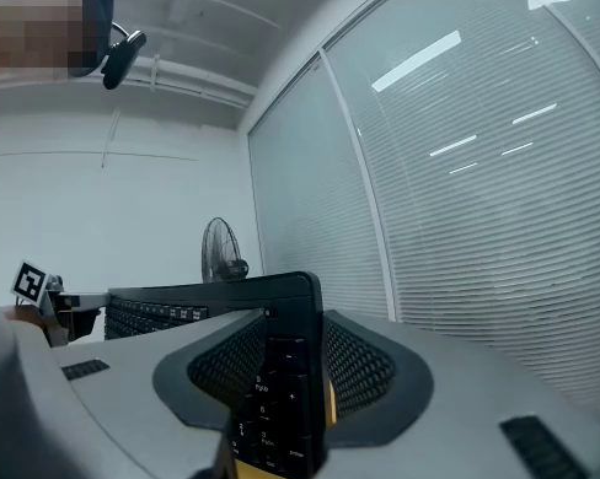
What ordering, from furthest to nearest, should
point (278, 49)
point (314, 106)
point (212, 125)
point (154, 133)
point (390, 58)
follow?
point (212, 125)
point (154, 133)
point (278, 49)
point (314, 106)
point (390, 58)

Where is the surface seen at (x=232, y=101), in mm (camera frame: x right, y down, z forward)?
(-631, -1278, 1395)

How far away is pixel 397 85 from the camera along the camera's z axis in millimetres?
564

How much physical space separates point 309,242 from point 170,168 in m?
1.287

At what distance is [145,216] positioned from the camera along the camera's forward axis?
1134 mm

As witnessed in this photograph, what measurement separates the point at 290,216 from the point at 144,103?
5.870 ft

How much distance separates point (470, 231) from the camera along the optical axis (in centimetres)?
48.6

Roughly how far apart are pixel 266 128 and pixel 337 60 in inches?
29.56

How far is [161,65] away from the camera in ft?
2.735

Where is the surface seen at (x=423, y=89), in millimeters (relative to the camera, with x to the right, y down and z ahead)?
(479, -560, 495)

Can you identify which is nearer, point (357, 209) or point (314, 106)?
point (357, 209)

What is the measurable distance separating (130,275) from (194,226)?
1.950 ft

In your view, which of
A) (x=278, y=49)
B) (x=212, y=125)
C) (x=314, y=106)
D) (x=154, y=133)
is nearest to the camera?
(x=314, y=106)

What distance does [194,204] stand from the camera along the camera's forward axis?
53.69 inches

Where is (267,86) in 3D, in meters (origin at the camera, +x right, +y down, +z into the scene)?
(-0.274, -1.271, 1.236)

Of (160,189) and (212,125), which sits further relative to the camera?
(212,125)

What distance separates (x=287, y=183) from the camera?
117.5 cm

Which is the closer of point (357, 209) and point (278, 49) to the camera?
point (357, 209)

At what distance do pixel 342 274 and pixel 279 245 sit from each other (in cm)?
53.9

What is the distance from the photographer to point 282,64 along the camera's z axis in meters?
1.065

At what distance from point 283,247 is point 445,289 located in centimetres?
95.3

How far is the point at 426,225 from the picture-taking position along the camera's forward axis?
599 mm

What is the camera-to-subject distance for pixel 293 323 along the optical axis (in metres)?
0.102
